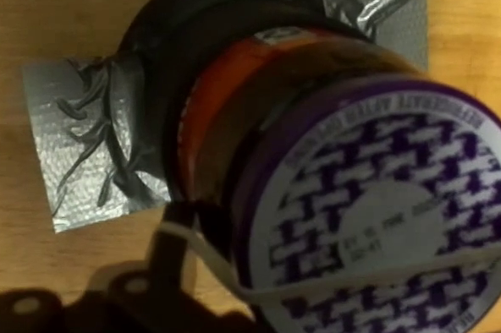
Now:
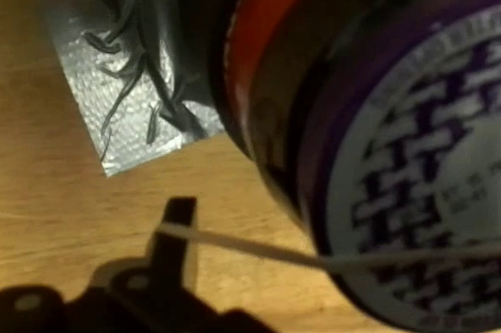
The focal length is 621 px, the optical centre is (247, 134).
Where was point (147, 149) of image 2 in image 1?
[97, 211]
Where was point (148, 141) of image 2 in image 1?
[99, 204]
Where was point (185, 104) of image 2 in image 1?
[138, 174]
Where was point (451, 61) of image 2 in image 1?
[347, 134]
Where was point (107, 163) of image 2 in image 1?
[58, 220]
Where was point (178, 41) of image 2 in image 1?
[139, 116]
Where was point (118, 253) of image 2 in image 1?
hidden
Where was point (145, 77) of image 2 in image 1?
[105, 144]
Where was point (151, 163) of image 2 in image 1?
[98, 225]
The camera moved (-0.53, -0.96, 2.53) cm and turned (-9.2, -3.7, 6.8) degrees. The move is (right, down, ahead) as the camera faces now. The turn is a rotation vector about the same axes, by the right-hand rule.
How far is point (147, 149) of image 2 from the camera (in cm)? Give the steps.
Match in image 1: (97, 211)
Lens distortion: small
With the camera's turn undone = (97, 211) rotated by (9.2, 3.7, -6.8) degrees = (144, 125)
Shift in y = 125 - 149 = -24 px
Pixels from centre = 125 - 134 = -9 px
Depth = (focal length · move down - pixels from centre · move ahead) / shift = (621 · (-0.96) - (-9) · 2.53) / (-24) = (-596.16 - (-22.77)) / (-24) = -573.39 / (-24) = 23.9 cm
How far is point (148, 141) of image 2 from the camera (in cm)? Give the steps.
Match in image 1: (99, 204)
Lens distortion: small
With the camera's turn undone = (99, 204) rotated by (9.2, 3.7, -6.8) degrees = (145, 118)
Shift in y = 118 - 141 = -23 px
Pixels from centre = 118 - 134 = -16 px
Depth = (focal length · move down - pixels from centre · move ahead) / shift = (621 · (-0.96) - (-16) · 2.53) / (-23) = (-596.16 - (-40.48)) / (-23) = -555.68 / (-23) = 24.2 cm
